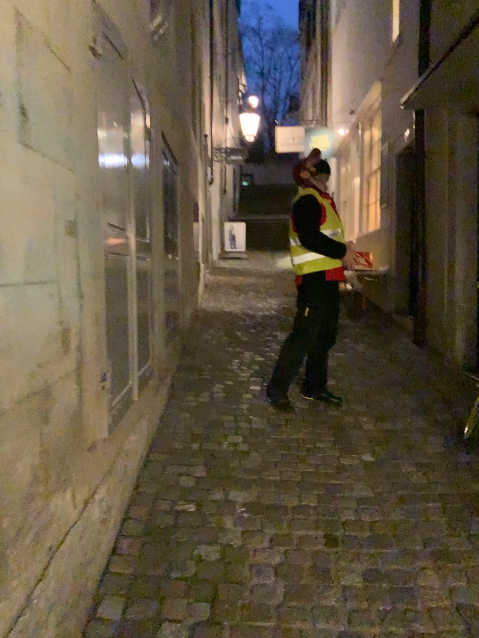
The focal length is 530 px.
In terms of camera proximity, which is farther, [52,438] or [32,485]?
[52,438]

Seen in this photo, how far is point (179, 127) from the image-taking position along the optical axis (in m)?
4.27

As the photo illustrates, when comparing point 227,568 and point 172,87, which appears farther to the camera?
point 172,87

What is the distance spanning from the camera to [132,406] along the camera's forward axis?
8.14 feet

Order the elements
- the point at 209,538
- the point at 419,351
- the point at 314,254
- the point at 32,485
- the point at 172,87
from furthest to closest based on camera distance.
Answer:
the point at 419,351
the point at 172,87
the point at 314,254
the point at 209,538
the point at 32,485

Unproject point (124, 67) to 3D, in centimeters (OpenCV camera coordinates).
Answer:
(-49, -105, 226)

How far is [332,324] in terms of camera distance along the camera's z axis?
3.62 m

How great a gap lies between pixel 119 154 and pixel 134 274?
549mm

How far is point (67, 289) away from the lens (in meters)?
1.55

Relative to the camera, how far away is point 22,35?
4.03ft

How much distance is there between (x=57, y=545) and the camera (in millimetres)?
1415

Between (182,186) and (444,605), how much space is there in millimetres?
3545

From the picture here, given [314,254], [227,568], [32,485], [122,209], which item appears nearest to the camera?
[32,485]

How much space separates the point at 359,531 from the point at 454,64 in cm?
358

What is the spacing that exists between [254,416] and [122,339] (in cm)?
135

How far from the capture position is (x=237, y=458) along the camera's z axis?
2.80 metres

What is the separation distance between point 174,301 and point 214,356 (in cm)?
67

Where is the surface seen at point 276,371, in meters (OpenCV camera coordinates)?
(0.26, 0.41, 3.63)

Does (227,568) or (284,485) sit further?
(284,485)

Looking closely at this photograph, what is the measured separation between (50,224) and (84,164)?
41 centimetres

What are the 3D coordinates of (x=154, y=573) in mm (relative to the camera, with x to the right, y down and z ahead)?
(-296, 922, 1866)

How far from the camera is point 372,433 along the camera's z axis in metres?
3.16

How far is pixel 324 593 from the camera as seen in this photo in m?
1.82
